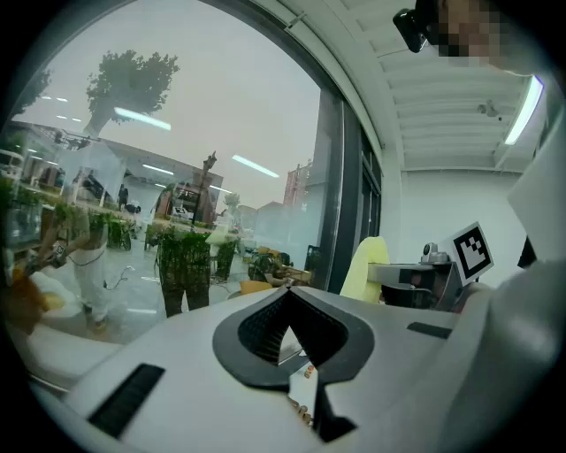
[request] How far does the camera sit from the yellow cloth located at (364, 265)? Tell me briefly.
[reply] The camera is 169 mm from the yellow cloth located at (364, 265).
[request] From where the camera stands, is the point at (406, 202) or the point at (309, 196) closer? Tell me briefly.
[reply] The point at (309, 196), by the look of it.
[request] Which has the lower depth value, the point at (378, 196) or the point at (289, 203)? Tell me briefly.
[reply] I'd say the point at (289, 203).
[request] What distance is the point at (204, 159) from the camera at? Tell me briefly.
[reply] About 536 mm from the camera.
[request] How far off is the yellow cloth located at (364, 265) from the point at (378, 196)? Tell me briefly.
[reply] Best guess: 1680 mm.
[request] Estimate the camera's range to the point at (261, 241). Tell me briefly.
[reply] I'd say 685 mm.
[request] From where this photo was taken, how far away is the point at (216, 120)? Tell me briefly.
[reply] Looks like 540 mm.
